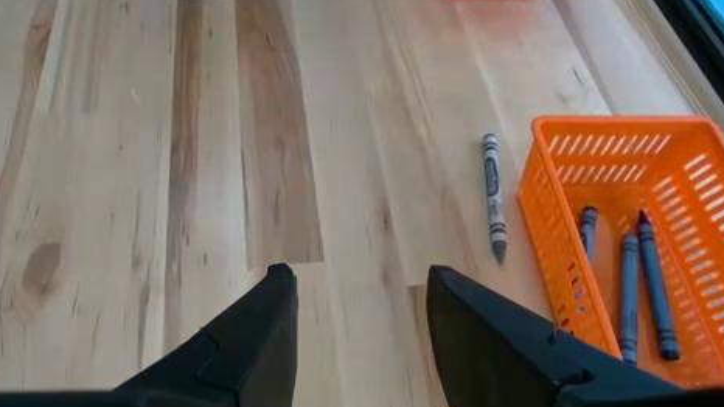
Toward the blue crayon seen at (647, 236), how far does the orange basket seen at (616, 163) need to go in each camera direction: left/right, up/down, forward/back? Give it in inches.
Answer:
right by 0.7 inches, down by 1.7 inches, back by 0.2 inches
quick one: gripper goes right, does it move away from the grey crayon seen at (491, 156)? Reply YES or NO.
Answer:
NO
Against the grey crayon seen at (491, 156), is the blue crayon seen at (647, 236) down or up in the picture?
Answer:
down
